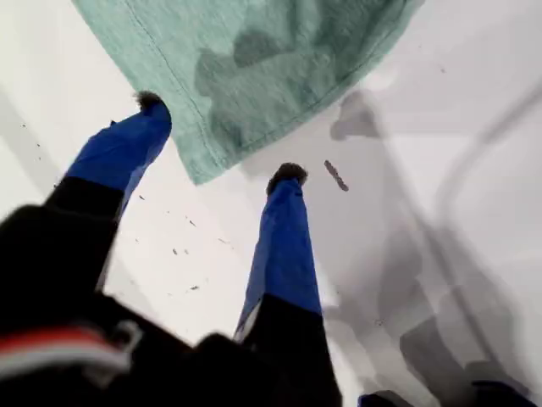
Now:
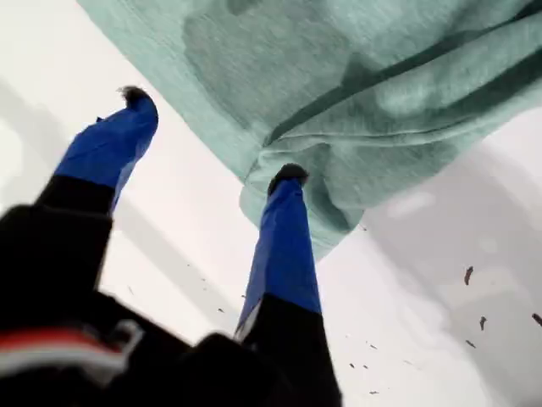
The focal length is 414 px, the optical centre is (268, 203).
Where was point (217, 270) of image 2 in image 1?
[47, 139]
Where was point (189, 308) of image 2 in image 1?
[28, 193]
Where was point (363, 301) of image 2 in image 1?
[177, 171]
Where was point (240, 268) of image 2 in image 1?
[67, 135]
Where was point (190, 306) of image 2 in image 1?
[28, 191]
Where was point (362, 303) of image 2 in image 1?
[176, 173]
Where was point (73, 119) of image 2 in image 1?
out of view
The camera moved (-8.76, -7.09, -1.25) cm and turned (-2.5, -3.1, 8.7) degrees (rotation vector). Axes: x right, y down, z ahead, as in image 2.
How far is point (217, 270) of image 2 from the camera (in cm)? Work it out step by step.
Same point in image 1: (47, 139)
Lens distortion: small
Corrected for the turn = (47, 139) rotated by (2.5, 3.1, -8.7) degrees = (66, 154)
Disparity in x = 66 - 217 = -151 px
Pixels from centre = 66 - 268 = -202 px
Depth = (focal length * move right - pixels from centre * move ahead) / disparity = (414 * (-8.76) - (-202) * (-1.25)) / (-151) = (-3626.64 - 252.5) / (-151) = -3879.14 / (-151) = 25.7 cm
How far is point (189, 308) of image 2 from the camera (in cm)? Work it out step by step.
Same point in image 1: (28, 193)
Lens distortion: small
Corrected for the turn = (28, 193) rotated by (2.5, 3.1, -8.7) degrees = (57, 209)
Disparity in x = 57 - 189 = -132 px
Pixels from centre = 57 - 268 = -211 px
Depth = (focal length * move right - pixels from centre * move ahead) / disparity = (414 * (-8.76) - (-211) * (-1.25)) / (-132) = (-3626.64 - 263.75) / (-132) = -3890.39 / (-132) = 29.5 cm
